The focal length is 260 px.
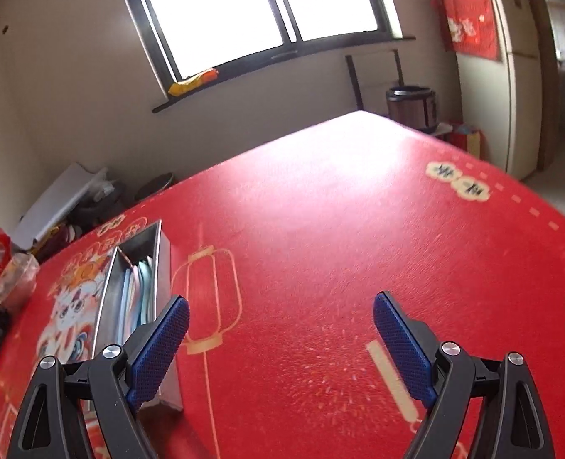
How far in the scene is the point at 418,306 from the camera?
179 mm

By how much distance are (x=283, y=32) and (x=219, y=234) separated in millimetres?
1319

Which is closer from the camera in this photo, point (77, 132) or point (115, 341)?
point (115, 341)

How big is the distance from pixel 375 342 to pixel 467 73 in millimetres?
1787

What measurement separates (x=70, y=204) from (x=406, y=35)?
201.3cm

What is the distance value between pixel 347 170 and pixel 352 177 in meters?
0.03

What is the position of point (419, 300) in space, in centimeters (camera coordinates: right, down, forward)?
(11.2, 5.8, 18.2)

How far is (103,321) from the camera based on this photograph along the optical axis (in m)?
0.23

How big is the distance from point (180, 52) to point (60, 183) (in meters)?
0.91

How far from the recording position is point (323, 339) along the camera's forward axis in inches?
7.36

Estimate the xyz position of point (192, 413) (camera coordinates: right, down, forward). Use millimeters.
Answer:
(-73, 149, 160)

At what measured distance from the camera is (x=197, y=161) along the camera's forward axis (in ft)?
4.08

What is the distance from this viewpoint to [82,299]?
1.098ft

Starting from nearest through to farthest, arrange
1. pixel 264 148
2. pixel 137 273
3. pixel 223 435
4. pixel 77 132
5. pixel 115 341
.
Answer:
pixel 223 435, pixel 115 341, pixel 137 273, pixel 264 148, pixel 77 132

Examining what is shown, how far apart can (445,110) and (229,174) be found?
1724 mm

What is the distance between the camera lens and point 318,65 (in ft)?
3.72

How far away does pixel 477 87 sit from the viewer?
106.0 centimetres

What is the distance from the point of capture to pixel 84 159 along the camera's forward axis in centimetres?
104.7

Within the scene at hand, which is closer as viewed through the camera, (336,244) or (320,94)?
(336,244)

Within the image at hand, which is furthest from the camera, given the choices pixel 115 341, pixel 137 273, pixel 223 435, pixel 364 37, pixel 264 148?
pixel 364 37

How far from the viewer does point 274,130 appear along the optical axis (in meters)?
1.26

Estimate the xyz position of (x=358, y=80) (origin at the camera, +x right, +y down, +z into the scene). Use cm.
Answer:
(42.4, -82.9, 121.3)
